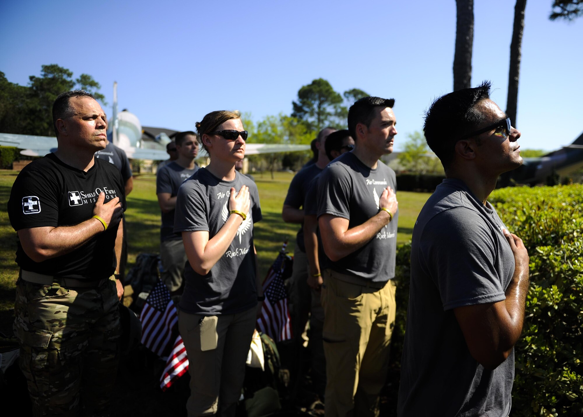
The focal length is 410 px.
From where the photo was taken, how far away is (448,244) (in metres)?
1.48

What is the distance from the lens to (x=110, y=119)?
36781 mm

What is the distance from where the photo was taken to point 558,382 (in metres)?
2.51

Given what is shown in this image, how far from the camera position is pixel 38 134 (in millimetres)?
4449

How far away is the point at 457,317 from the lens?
149cm

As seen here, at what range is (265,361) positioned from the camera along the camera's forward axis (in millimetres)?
3779

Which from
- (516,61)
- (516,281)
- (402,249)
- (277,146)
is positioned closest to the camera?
(516,281)

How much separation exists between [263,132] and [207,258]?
201ft

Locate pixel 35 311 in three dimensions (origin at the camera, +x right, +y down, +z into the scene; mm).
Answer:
(-1572, 629, 2488)

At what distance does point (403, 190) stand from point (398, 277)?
36.9 m

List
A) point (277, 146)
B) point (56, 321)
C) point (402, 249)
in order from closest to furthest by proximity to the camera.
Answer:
1. point (56, 321)
2. point (402, 249)
3. point (277, 146)

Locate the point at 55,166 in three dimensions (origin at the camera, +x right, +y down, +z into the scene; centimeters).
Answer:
(-150, -27, 257)

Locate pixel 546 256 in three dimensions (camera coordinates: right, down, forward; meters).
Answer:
(1.84, 0.35, 2.93)

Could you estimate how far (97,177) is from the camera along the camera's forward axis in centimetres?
284

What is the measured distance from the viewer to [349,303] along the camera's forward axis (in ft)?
9.80

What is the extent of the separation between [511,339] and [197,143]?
14.7 ft

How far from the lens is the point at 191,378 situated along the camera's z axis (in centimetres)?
284

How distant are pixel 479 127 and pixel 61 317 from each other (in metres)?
2.59

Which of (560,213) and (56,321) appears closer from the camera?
(56,321)

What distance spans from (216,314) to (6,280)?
8.64ft

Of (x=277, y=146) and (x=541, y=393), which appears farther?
(x=277, y=146)

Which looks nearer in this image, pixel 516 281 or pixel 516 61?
pixel 516 281

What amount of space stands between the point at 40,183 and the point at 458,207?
7.58ft
